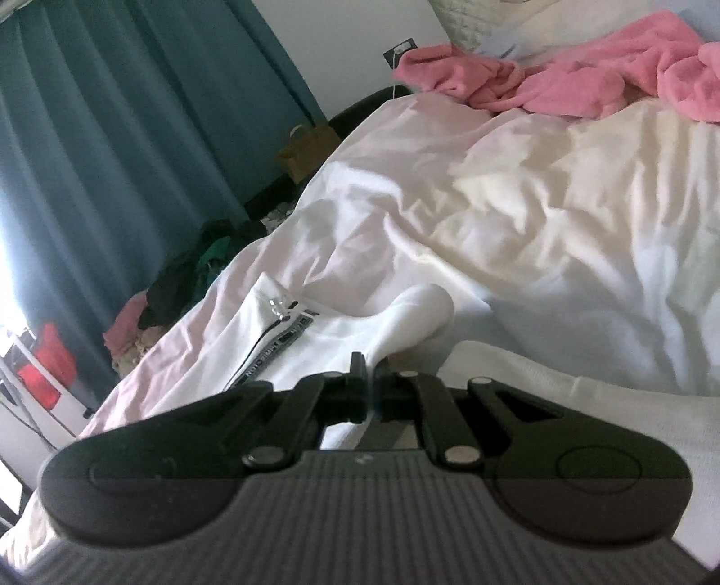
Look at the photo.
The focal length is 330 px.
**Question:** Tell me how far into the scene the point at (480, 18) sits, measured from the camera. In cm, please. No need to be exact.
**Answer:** about 71 cm

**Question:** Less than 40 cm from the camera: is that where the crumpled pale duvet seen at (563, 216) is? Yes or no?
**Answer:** yes

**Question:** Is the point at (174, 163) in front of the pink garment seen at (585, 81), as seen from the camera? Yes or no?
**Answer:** no

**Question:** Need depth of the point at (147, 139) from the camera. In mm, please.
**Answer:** about 1195 mm

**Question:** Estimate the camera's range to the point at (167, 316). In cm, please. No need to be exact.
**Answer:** about 100 cm

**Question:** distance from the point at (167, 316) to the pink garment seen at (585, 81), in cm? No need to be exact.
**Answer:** about 125 cm

